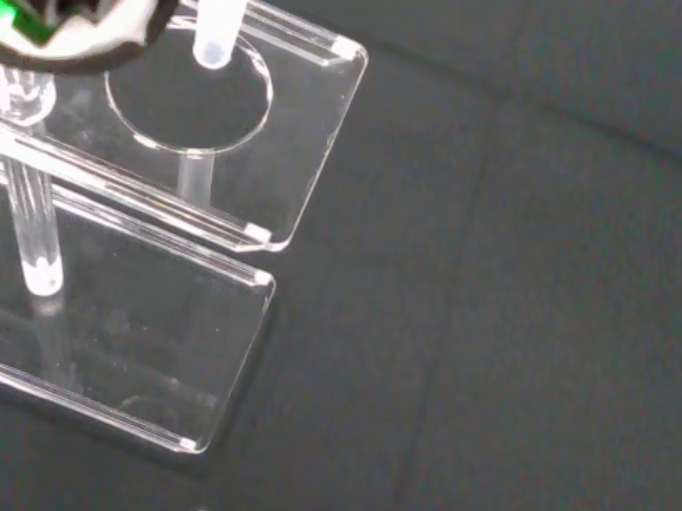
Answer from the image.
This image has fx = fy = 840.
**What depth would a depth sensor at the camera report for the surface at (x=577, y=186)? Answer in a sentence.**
Relative to the camera, the surface at (x=577, y=186) sits at a depth of 499 millimetres.

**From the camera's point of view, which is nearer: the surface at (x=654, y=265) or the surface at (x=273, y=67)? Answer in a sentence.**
Comparing how far the surface at (x=654, y=265) and the surface at (x=273, y=67) are from the camera, the nearer is the surface at (x=273, y=67).

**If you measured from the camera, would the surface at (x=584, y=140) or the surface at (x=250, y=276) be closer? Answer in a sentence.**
When the surface at (x=584, y=140) and the surface at (x=250, y=276) are compared by distance to the camera, the closer is the surface at (x=250, y=276).

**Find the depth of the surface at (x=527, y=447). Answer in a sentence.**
The surface at (x=527, y=447) lies at roughly 416 millimetres from the camera.

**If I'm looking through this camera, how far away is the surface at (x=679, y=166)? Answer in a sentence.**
Measured from the camera, the surface at (x=679, y=166) is 525 millimetres away.

